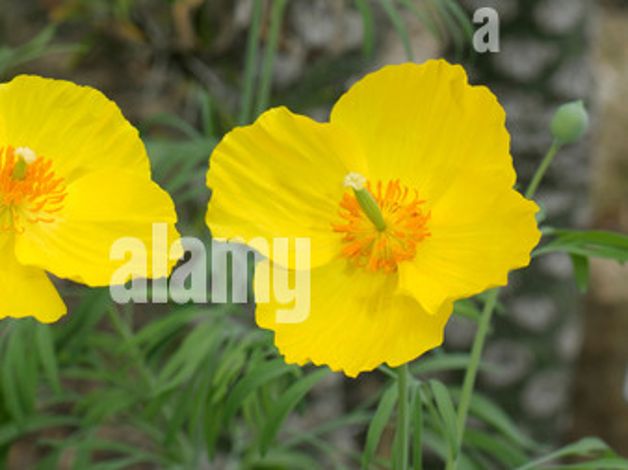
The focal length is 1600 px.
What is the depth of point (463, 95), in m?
0.324
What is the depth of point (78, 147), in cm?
33.3
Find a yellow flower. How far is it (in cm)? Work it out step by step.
Position in the image: (378, 212)
Edge pixels: (255, 279), (508, 138)
Apparent size = √((508 - 255)² + (279 - 138)²) = 290 px
Actual size ≈ 6.0 cm
Depth = focal length · actual size / apparent size = 1600 · 6.0 / 290 = 33.1 cm
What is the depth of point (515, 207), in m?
0.318
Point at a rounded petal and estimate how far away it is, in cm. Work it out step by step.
Position in the image: (348, 320)
Edge pixels: (257, 305), (441, 333)
Apparent size = √((441 - 257)² + (333 - 305)²) = 186 px
Actual size ≈ 3.8 cm
Depth = focal length · actual size / apparent size = 1600 · 3.8 / 186 = 32.7 cm
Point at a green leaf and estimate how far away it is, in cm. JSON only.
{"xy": [417, 433], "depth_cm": 36.1}
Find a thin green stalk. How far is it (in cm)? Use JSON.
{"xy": [471, 379], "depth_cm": 38.1}
